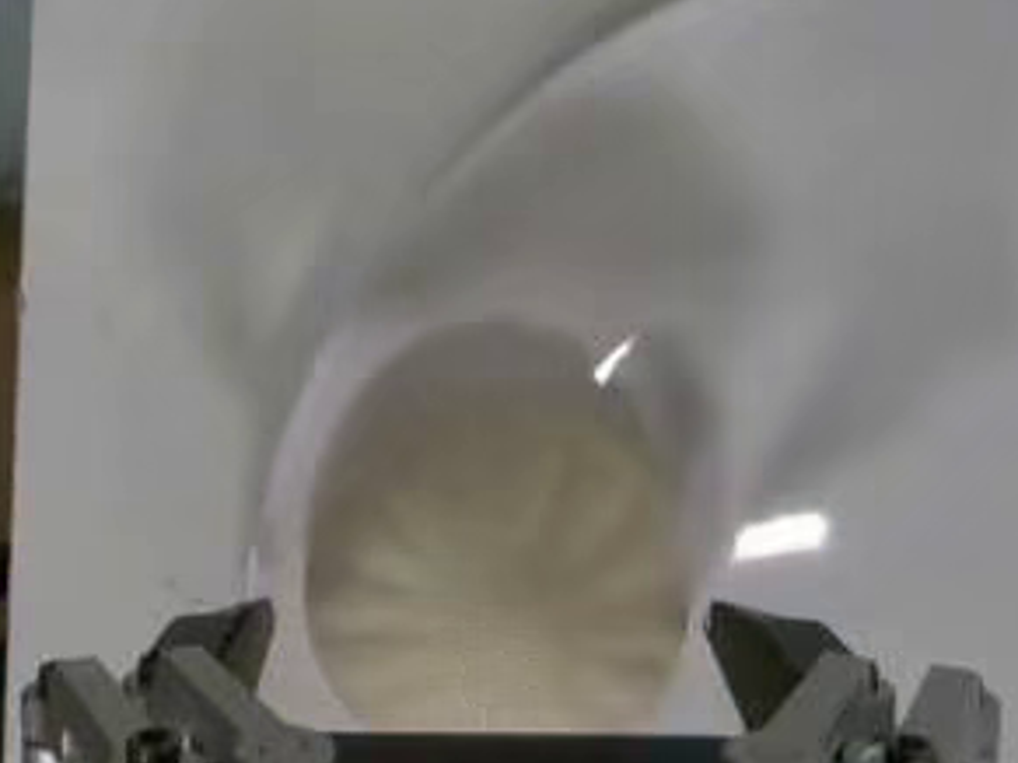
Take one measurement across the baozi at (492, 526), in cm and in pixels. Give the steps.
Physical size ≈ 7.2 cm
Opposite edges: (313, 526), (676, 526)
Apparent size = 676 - 313 = 363 px
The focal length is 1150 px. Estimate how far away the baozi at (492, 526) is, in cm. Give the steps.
Distance = focal length * physical size / apparent size = 1150 * 7.2 / 363 = 22.8 cm
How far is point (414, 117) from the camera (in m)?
0.27
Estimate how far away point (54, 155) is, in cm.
27.5
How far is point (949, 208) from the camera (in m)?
0.25
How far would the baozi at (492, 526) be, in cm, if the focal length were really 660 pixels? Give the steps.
Distance = focal length * physical size / apparent size = 660 * 7.2 / 363 = 13.1 cm
